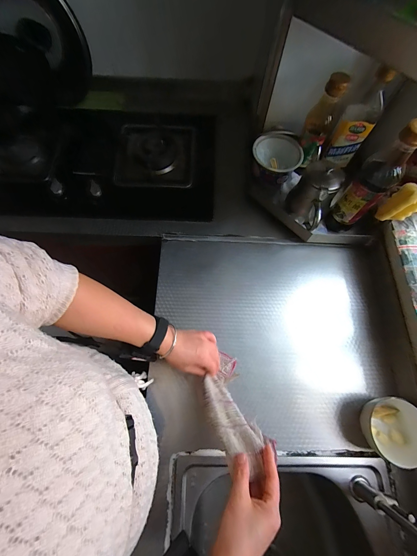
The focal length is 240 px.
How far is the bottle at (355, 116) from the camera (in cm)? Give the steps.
Edges: (392, 68), (330, 161)
Actual size ≈ 26.2 cm
Size in pixels = sqrt((392 - 330)^2 + (161 - 68)^2) = 112 px
Depth = focal length * actual size / size in pixels = 240 * 26.2 / 112 = 56.1 cm
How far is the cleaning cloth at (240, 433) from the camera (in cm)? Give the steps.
Edges: (207, 375), (256, 496)
Actual size ≈ 24.2 cm
Size in pixels = sqrt((256 - 207)^2 + (496 - 375)^2) = 131 px
Depth = focal length * actual size / size in pixels = 240 * 24.2 / 131 = 44.3 cm
